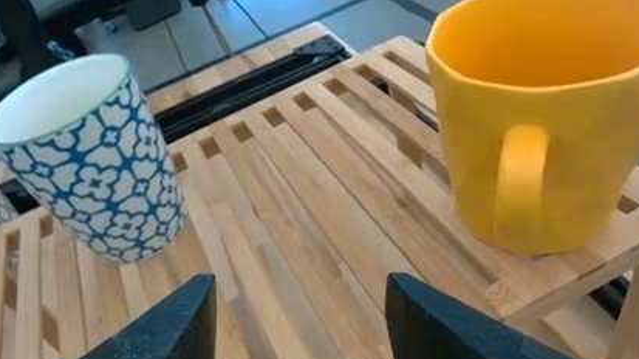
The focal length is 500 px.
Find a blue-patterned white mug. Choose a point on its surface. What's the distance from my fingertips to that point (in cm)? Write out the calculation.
Where the fingertips would meet: pixel (307, 290), depth ≈ 10.9 cm
Blue-patterned white mug: pixel (71, 133), depth ≈ 23.8 cm
Ahead = object depth − fingertip depth = 23.8 − 10.9 = 12.9 cm
Right of the fingertips ≈ -9.9 cm
Down from the fingertips ≈ -5.2 cm
Distance = √(ahead² + right² + down²) = √(12.9² + (-9.9)² + (-5.2)²) = 17.1 cm
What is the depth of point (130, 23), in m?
3.502
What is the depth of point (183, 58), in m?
2.825
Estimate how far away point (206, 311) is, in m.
0.091
